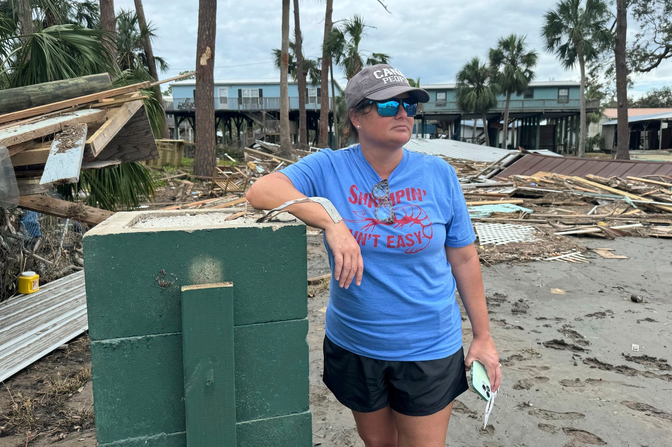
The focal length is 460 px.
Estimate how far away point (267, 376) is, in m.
1.406
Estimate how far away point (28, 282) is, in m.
5.398
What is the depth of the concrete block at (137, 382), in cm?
128.5
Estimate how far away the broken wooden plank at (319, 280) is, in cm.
640.2
